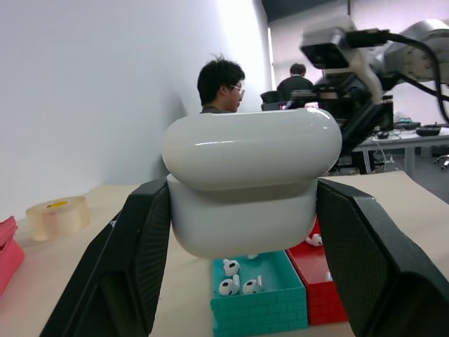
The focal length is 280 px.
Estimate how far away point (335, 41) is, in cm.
23.3
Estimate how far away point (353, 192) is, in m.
0.083
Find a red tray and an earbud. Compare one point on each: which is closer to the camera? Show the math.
Red tray: at (325, 307), depth ≈ 21.6 cm
Earbud: at (229, 287), depth ≈ 26.5 cm
Comparison: 21.6 < 26.5
Answer: red tray
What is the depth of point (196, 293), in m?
0.275
